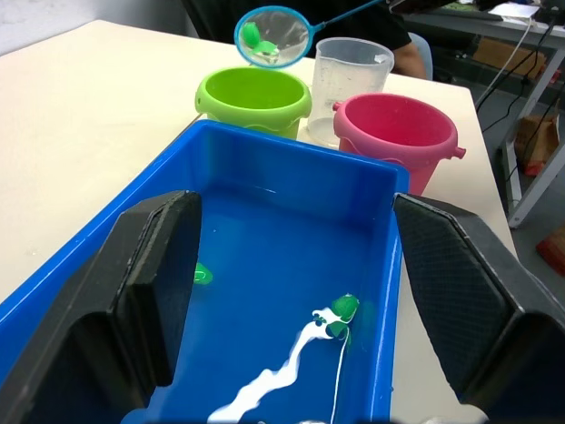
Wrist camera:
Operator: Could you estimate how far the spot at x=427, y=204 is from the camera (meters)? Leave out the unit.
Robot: 0.083
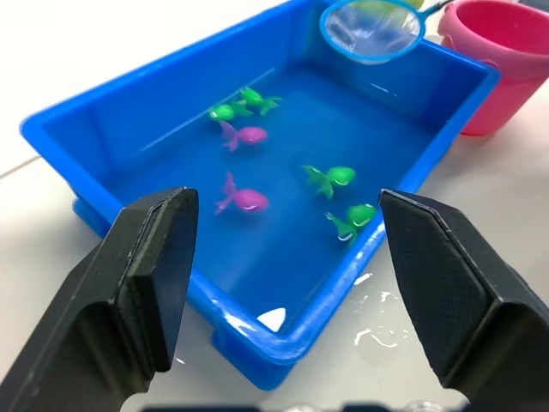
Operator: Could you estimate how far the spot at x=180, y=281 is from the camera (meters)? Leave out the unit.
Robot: 0.075
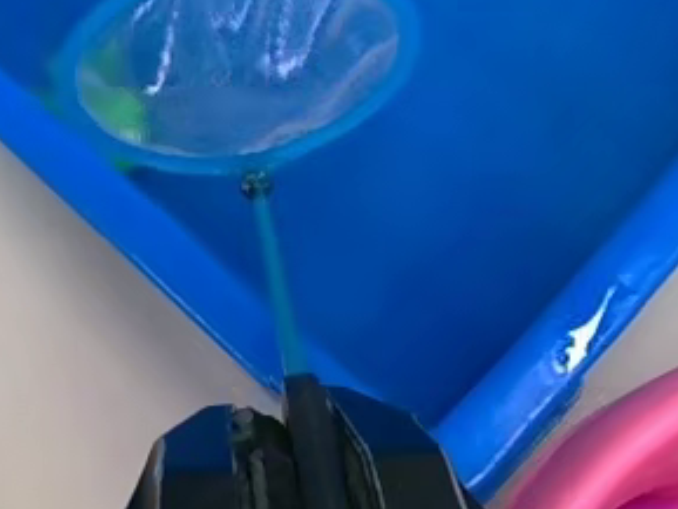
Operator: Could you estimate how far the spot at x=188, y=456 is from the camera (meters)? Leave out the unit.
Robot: 0.073
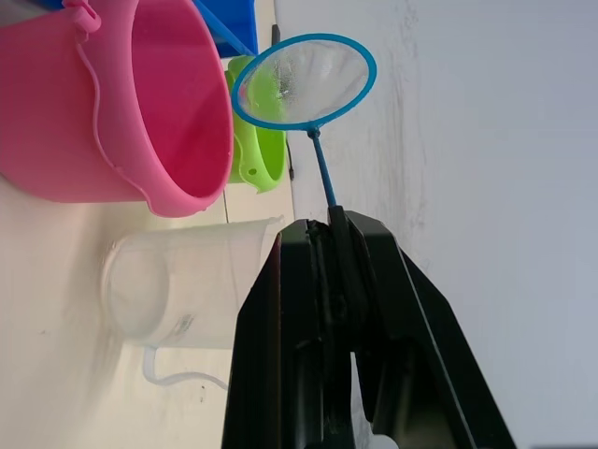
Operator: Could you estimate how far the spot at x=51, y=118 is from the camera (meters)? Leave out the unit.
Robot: 0.142
